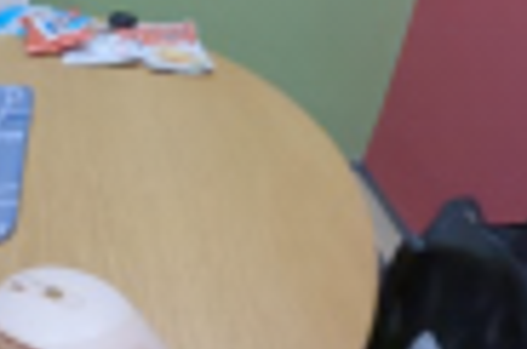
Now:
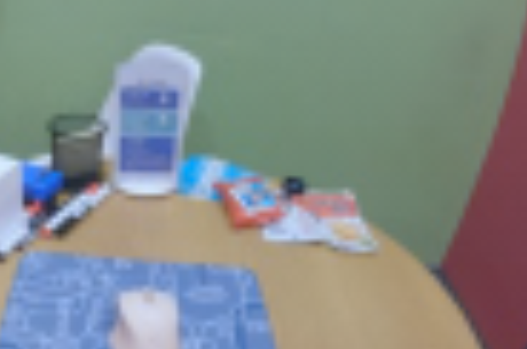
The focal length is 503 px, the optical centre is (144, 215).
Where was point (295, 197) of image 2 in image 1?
[120, 29]
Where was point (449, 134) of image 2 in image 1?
[359, 15]
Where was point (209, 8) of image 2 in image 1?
out of view
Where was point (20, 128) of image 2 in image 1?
out of view
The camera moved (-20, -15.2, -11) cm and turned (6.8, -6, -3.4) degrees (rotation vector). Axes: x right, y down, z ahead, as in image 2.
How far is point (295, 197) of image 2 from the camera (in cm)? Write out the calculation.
Match in image 1: (120, 29)
Lens distortion: too large to triangulate
Estimated depth ~ 81.8 cm
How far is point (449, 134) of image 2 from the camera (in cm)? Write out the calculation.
Match in image 1: (359, 15)
Lens distortion: too large to triangulate
Estimated depth ~ 155.0 cm
